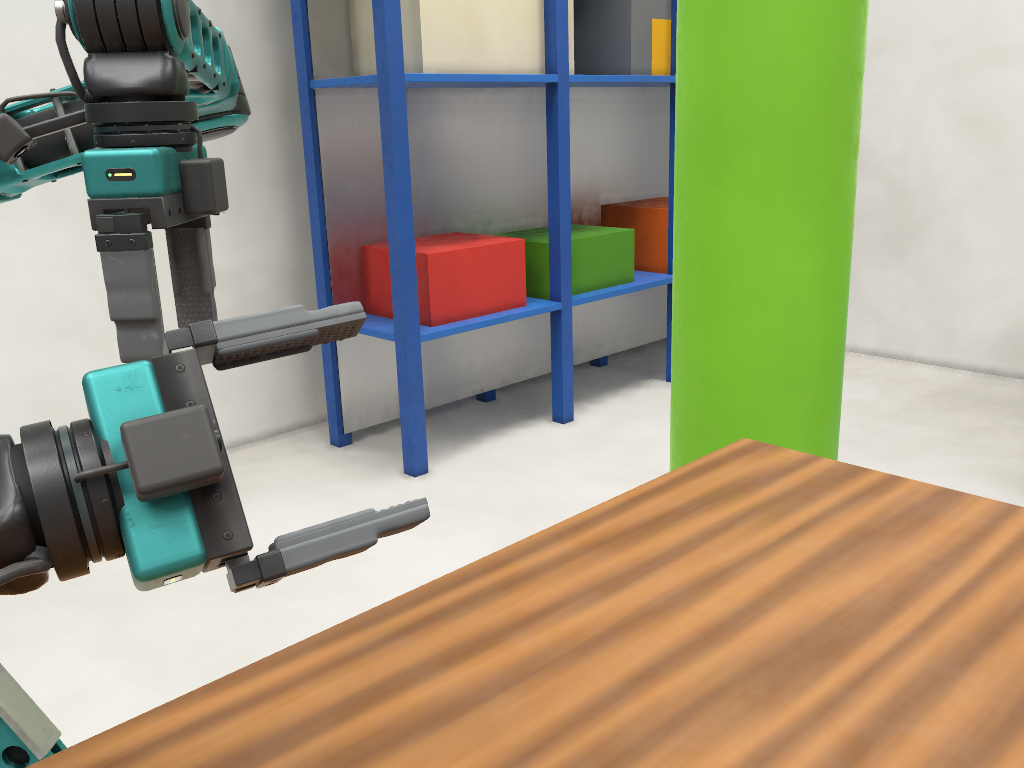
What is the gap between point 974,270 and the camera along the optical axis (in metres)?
4.00

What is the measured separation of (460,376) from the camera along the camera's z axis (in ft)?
12.27

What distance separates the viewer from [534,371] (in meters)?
4.04

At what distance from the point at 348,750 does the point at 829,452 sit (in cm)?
124.2

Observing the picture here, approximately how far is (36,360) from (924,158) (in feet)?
11.77

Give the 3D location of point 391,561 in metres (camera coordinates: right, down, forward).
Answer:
(-0.324, 0.478, 2.510)

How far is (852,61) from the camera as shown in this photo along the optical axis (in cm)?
143.1

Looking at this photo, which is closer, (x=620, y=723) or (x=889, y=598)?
(x=620, y=723)

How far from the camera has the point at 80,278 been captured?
2955 millimetres

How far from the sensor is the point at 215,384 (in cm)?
334.6

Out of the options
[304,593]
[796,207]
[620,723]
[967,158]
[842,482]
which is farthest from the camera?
[967,158]

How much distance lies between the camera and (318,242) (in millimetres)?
3202

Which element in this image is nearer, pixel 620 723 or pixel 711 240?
pixel 620 723

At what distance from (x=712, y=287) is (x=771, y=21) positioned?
1.348ft

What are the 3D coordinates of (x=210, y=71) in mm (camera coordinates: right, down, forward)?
(-232, -240, 716)

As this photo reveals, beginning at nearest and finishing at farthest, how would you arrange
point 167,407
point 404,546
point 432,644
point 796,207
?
point 167,407, point 432,644, point 796,207, point 404,546

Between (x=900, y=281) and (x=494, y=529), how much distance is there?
255.4 centimetres

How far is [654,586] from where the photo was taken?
738 millimetres

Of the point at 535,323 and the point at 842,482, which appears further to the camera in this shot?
the point at 535,323

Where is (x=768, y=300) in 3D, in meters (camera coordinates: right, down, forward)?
(0.412, -0.134, 1.496)

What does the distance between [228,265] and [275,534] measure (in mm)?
1093

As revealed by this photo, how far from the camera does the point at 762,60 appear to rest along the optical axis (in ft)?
4.59

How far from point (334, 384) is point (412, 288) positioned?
58.8 centimetres
